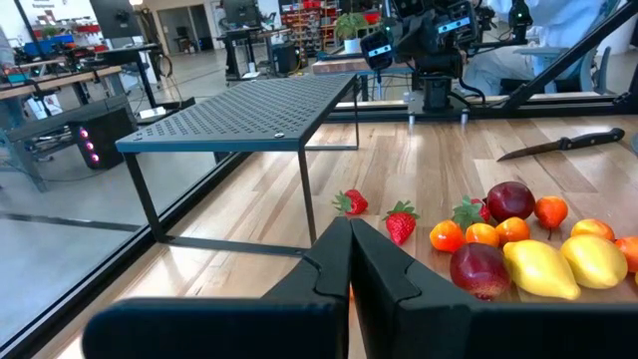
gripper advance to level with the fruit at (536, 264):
5.3in
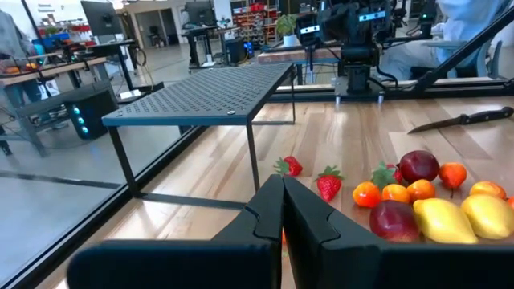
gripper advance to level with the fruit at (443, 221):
4.9in
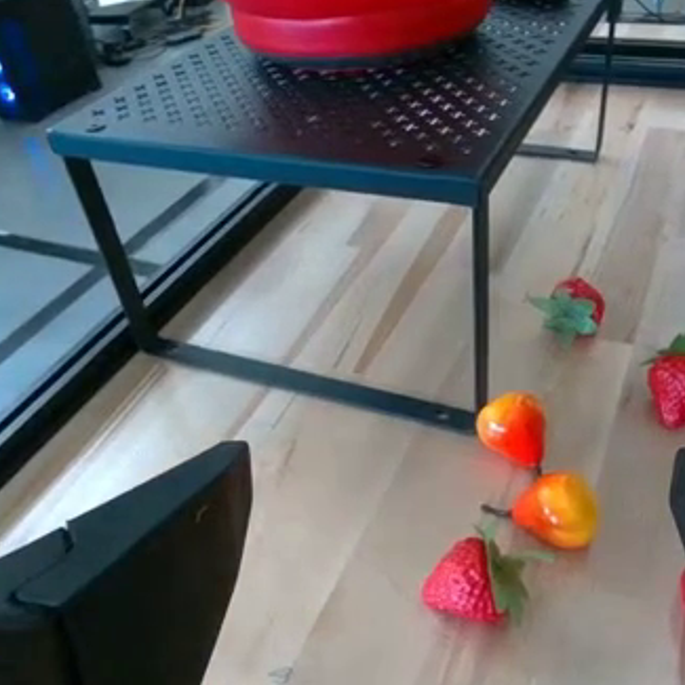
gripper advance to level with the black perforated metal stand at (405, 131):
8.2in
